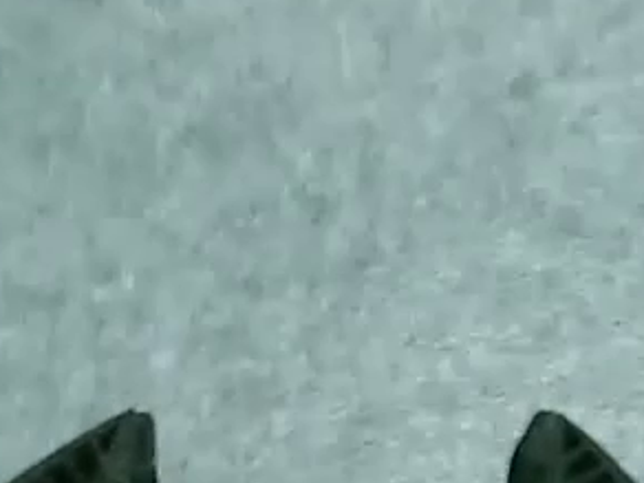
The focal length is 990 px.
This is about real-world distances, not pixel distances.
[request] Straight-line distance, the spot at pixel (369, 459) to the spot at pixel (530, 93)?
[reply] ~0.101 metres.
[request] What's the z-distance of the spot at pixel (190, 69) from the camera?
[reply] ~0.243 metres.
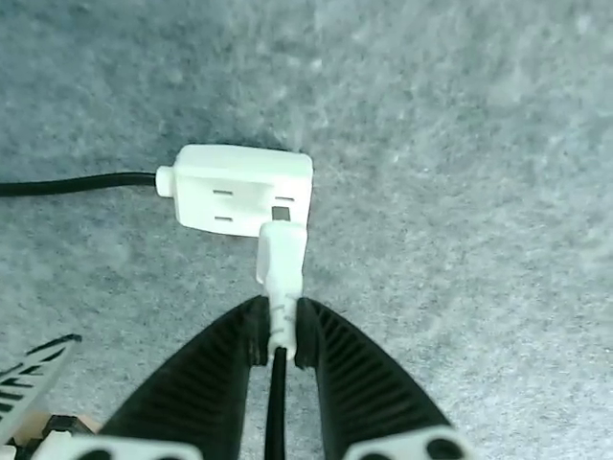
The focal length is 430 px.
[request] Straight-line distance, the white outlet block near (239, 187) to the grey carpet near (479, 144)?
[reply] ~0.093 metres.
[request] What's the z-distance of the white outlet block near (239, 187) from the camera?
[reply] ~0.151 metres.
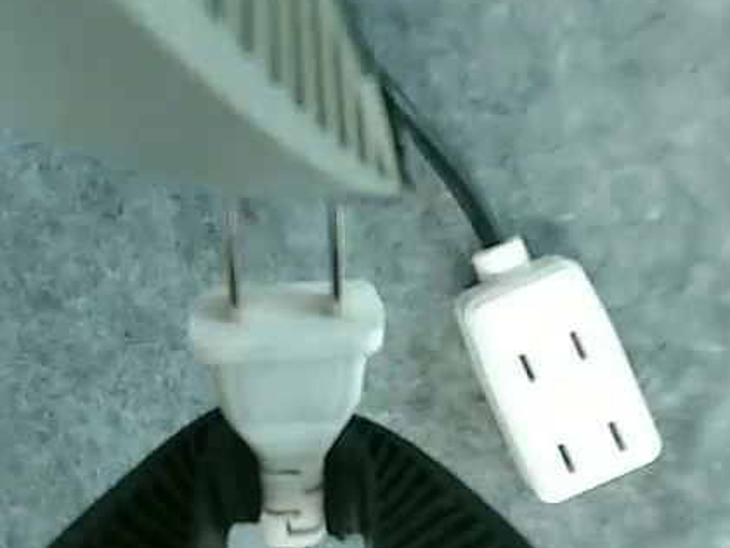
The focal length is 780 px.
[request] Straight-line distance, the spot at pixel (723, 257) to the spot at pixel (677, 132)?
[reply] ~0.034 metres.
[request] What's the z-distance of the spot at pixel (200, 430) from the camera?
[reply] ~0.115 metres.
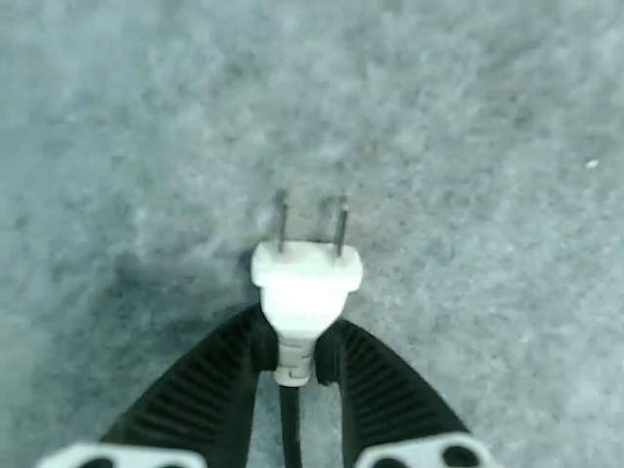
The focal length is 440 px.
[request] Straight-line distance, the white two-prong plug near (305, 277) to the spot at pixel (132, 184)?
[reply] ~0.056 metres.
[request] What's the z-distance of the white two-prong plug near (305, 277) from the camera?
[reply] ~0.112 metres.
